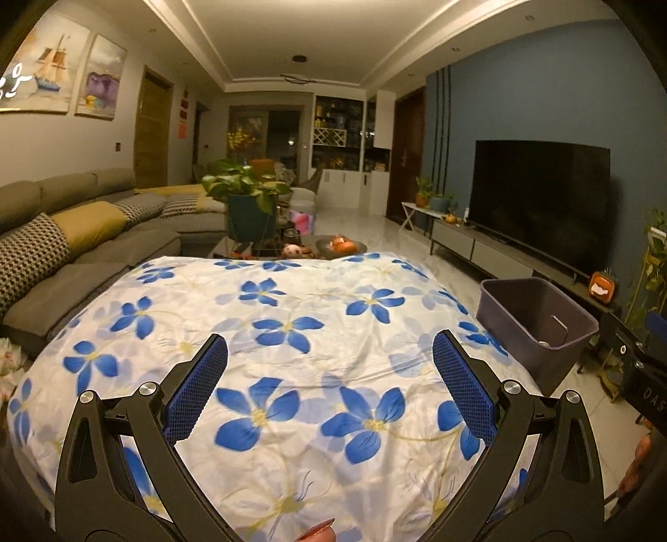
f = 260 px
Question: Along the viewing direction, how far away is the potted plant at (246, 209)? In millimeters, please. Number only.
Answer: 733

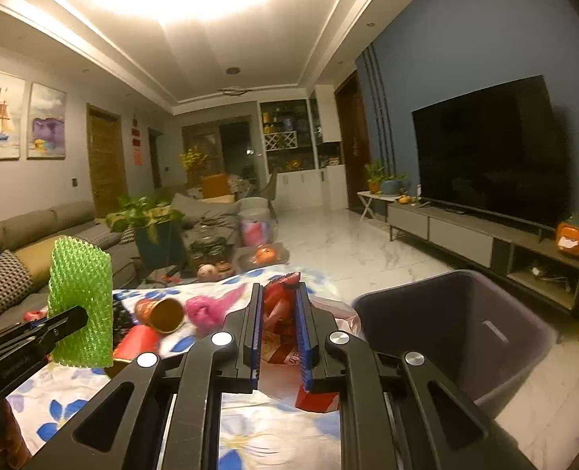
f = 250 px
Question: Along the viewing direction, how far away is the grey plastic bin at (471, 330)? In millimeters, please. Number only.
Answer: 307

